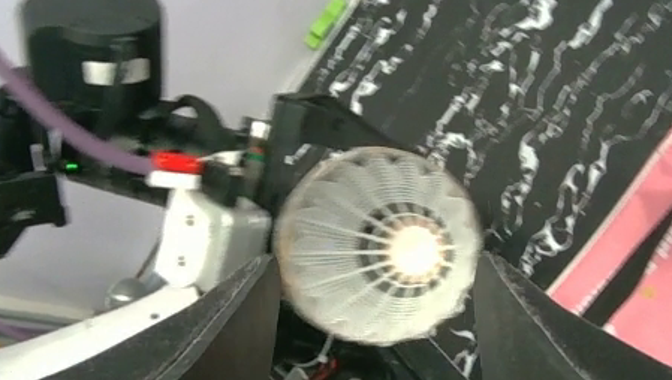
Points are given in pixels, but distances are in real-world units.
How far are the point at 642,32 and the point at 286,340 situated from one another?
0.389m

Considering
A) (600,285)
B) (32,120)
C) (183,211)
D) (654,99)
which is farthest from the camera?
(654,99)

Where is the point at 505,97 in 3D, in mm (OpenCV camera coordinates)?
(154, -83, 578)

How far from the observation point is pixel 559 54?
21.82 inches

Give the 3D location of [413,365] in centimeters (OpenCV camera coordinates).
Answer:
(7.0, 15.6, 57.0)

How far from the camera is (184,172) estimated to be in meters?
0.300

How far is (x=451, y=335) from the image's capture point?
543mm

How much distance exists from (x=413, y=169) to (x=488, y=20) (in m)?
0.452

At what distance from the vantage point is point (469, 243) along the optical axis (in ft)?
0.684

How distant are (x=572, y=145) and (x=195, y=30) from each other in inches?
17.77

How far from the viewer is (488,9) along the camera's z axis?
622 mm

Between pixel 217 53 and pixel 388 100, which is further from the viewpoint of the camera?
pixel 217 53

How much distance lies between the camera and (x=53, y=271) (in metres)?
0.833

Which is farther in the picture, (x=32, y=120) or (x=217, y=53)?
(x=217, y=53)

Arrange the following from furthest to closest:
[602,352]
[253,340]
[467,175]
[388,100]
[388,100]
[467,175]
[253,340]
[602,352]

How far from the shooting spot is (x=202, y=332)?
99mm

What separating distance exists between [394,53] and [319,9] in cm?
17.4

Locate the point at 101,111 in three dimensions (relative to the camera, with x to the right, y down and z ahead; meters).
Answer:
(-0.123, -0.041, 0.351)

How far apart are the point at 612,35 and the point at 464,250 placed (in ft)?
1.304

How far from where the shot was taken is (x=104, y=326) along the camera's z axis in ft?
1.631

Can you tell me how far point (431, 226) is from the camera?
0.213 meters

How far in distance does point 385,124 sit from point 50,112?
0.385 m

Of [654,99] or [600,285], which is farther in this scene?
[654,99]
